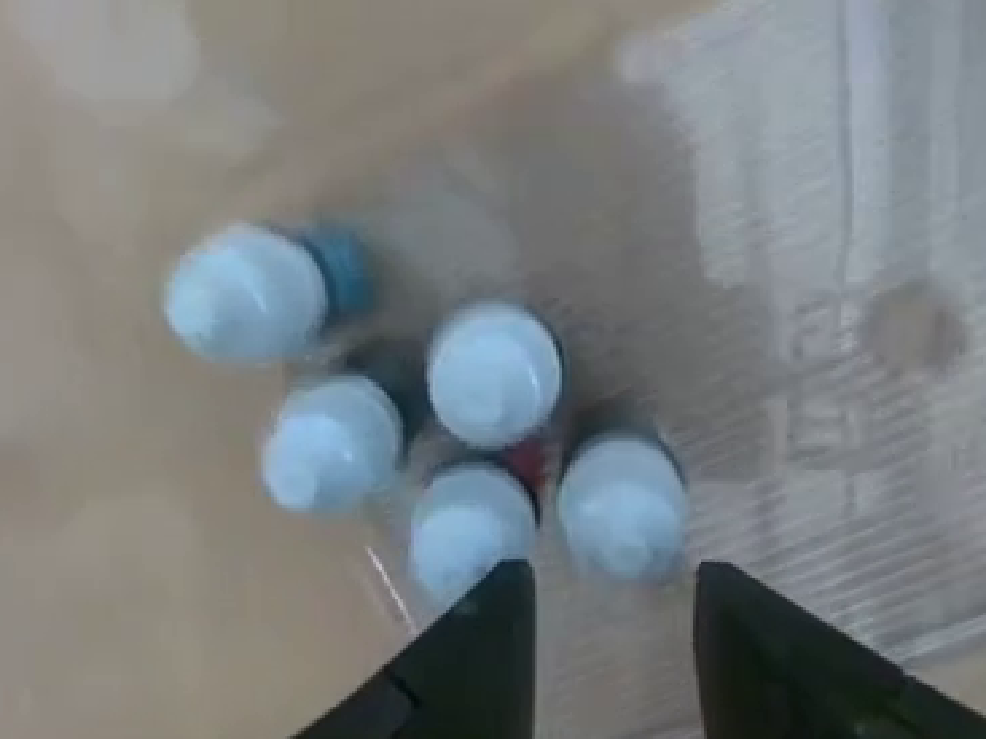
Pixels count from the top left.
**Question:** Distance, please: fingertips to the small white-capped bottle located at (x=621, y=503). Answer in millimeters. A rough figure will do.
**Answer:** 15 millimetres

**Question:** How far past the fingertips, in the pointing direction, is the white cap located at (x=495, y=372) in millimeters? A rough figure will do.
**Answer:** 12 millimetres

**Question:** From the end effector's own viewpoint, up or down to point at the white cap located at (x=495, y=372)?
**Answer:** Up

**Question:** teleop check: sideways distance from claw to the white cap located at (x=495, y=372) in millimeters? A rough figure will do.
**Answer:** 14 millimetres to the left

